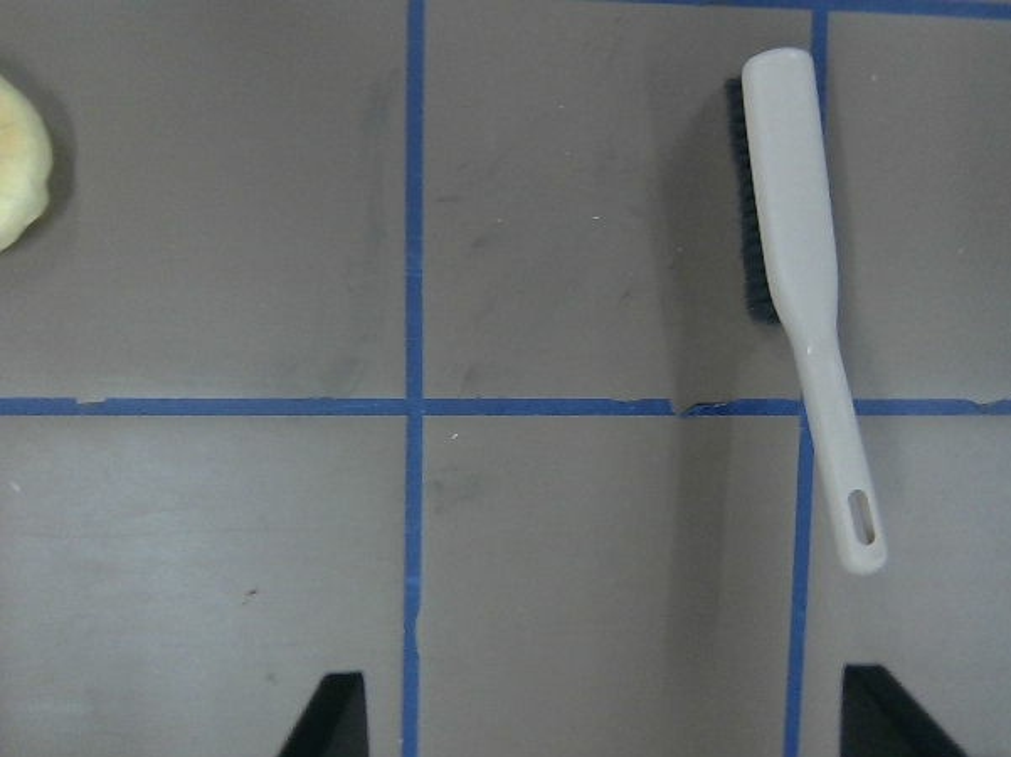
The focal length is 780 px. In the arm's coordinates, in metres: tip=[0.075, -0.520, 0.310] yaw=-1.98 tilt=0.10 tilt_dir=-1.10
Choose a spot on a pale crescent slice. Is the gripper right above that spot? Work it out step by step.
Pale crescent slice: at (24, 138)
Where the gripper would land: (530, 495)
Offset right in the picture ≈ -0.264 m
Offset up in the picture ≈ 0.201 m
Picture right, in the arm's axes = (cos(yaw), sin(yaw)) = (cos(-1.98), sin(-1.98)) = (-0.398, -0.917)
Picture up, in the arm's axes = (-sin(yaw), cos(yaw)) = (0.917, -0.398)
Move = offset right × picture right + offset up × picture up = -0.264 × (-0.398, -0.917) + 0.201 × (0.917, -0.398) = (0.289, 0.162) m
New position = tip + move = (0.075, -0.520) + (0.289, 0.162) = (0.364, -0.358) m
Distance to move = √(0.289² + 0.162²) = 0.331 m
Lined up (within 0.02 m)? 0.331 ≥ 0.02, so no
